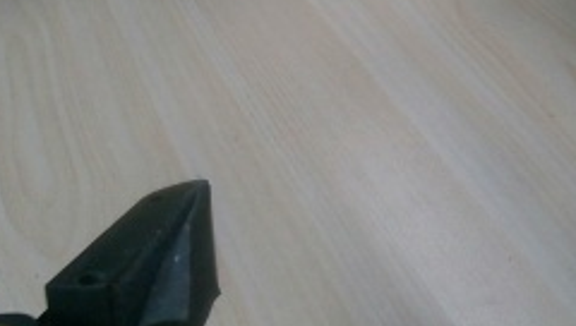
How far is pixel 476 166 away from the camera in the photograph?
0.17 meters

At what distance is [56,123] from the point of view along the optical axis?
218mm

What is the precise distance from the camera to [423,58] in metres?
0.21

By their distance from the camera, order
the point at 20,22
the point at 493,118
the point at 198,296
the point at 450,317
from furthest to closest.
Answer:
1. the point at 20,22
2. the point at 493,118
3. the point at 450,317
4. the point at 198,296

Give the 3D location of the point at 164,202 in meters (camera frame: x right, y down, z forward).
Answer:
(-0.020, 0.007, 0.091)

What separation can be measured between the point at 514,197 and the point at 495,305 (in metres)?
0.04

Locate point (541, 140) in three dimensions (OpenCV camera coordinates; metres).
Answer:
(0.091, -0.008, 0.177)

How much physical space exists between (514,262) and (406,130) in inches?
2.43

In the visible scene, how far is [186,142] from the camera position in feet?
0.66

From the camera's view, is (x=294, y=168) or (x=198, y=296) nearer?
(x=198, y=296)

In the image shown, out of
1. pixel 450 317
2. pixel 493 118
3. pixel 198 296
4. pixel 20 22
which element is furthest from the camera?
pixel 20 22

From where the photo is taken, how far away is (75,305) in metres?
0.07

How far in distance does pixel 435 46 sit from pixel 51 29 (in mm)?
173

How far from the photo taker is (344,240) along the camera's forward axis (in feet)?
0.55

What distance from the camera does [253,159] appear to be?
19.2cm

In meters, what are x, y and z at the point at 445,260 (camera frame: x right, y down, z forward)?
(0.049, 0.030, 0.157)

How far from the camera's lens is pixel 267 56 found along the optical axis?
0.733ft

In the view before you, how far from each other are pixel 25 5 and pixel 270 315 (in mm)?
202

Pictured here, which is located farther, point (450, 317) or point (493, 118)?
point (493, 118)

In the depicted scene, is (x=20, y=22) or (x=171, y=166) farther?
(x=20, y=22)

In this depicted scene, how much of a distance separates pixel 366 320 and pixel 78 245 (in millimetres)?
99

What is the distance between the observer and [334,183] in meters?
0.18
